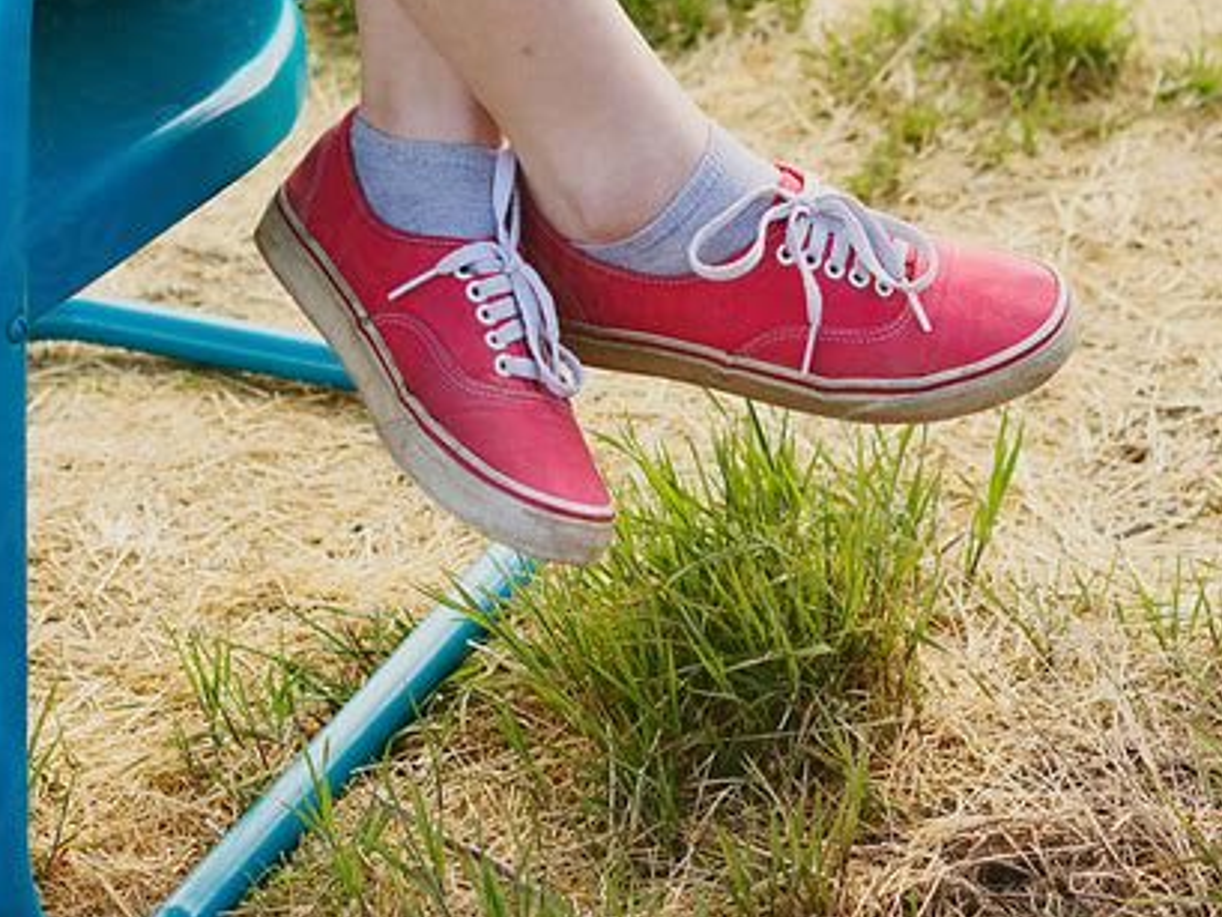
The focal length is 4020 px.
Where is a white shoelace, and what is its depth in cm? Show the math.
Location: (829, 243)
Endpoints: (703, 225), (936, 267)
Size in the image = √((936 - 703)² + (267 - 225)²) = 237 px
Physical size ≈ 10.7 cm
Distance from the camera = focal length × physical size / size in the image = 4020 × 10.7 / 237 = 181.5 cm
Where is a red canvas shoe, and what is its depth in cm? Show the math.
Location: (823, 309)
Endpoints: (548, 285), (1074, 333)
Size in the image = √((1074 - 548)² + (333 - 285)²) = 528 px
Physical size ≈ 23.9 cm
Distance from the camera = focal length × physical size / size in the image = 4020 × 23.9 / 528 = 182.0 cm
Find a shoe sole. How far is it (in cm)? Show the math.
Location: (844, 395)
Endpoints: (563, 336), (1047, 377)
Size in the image = √((1047 - 563)² + (377 - 336)²) = 486 px
Physical size ≈ 22.0 cm
Distance from the camera = focal length × physical size / size in the image = 4020 × 22.0 / 486 = 182.0 cm
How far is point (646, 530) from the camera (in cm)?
189.3
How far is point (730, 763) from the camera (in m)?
1.852
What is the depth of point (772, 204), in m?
1.819
